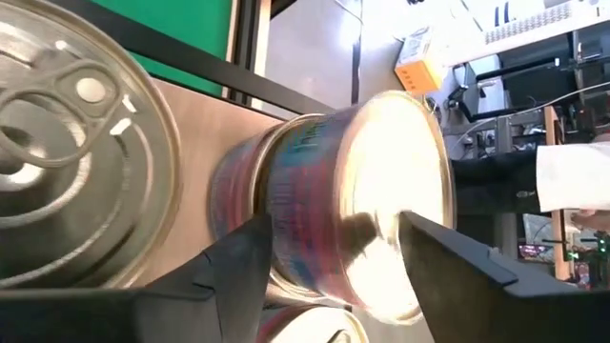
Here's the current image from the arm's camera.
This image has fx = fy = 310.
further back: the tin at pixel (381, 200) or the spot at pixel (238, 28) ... The spot at pixel (238, 28)
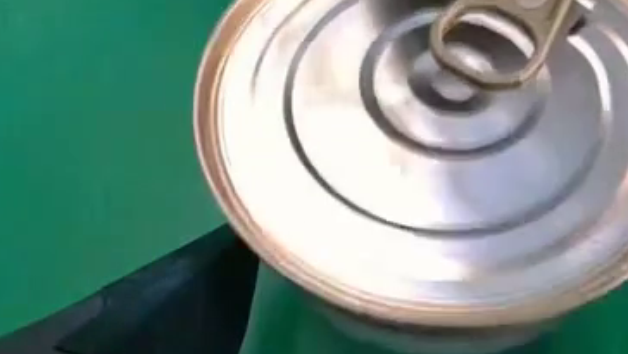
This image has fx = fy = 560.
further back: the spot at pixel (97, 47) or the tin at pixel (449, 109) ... The spot at pixel (97, 47)
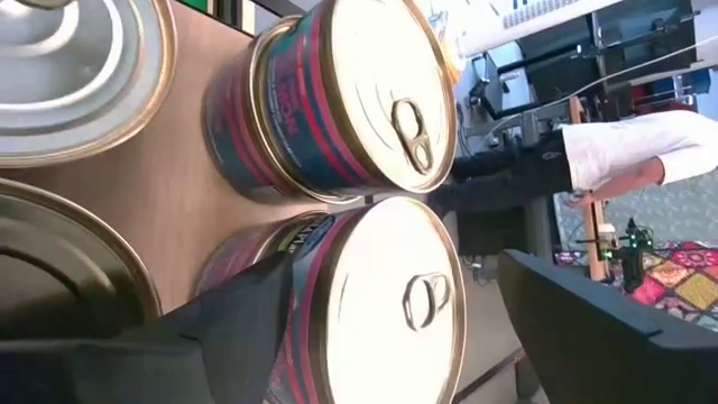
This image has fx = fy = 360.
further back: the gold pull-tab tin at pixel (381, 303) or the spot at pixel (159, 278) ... The spot at pixel (159, 278)
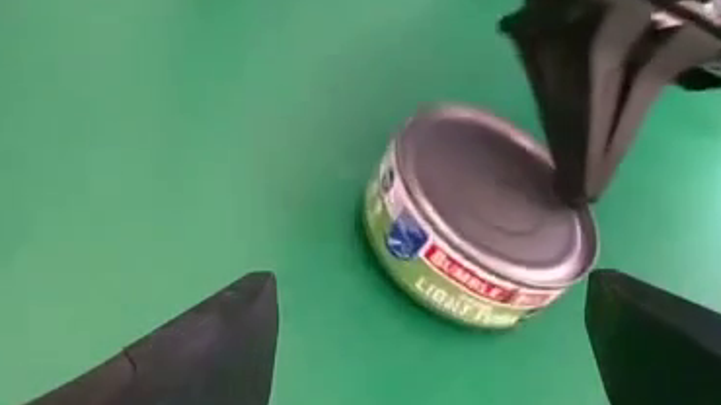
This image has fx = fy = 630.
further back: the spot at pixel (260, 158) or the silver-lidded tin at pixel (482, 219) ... The spot at pixel (260, 158)
